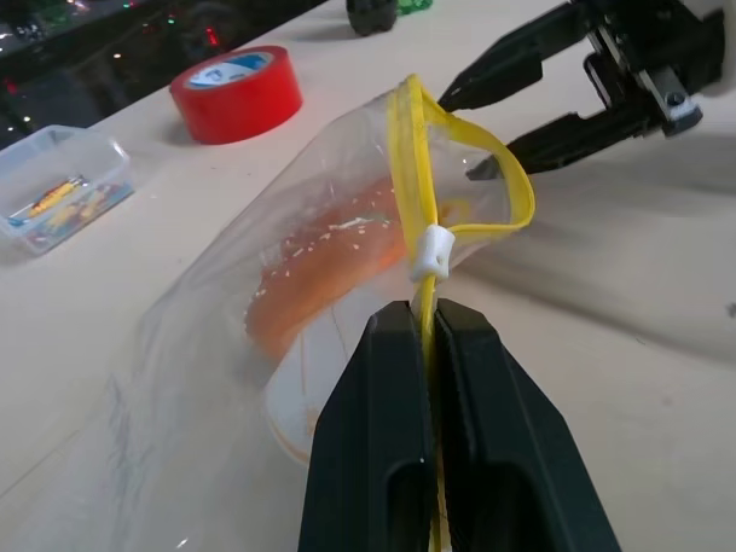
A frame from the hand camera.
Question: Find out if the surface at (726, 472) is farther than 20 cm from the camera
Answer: No

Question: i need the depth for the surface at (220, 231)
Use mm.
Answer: 288

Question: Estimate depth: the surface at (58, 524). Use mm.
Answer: 166

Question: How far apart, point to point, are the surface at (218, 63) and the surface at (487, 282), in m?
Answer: 0.36

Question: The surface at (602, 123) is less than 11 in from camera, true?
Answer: Yes

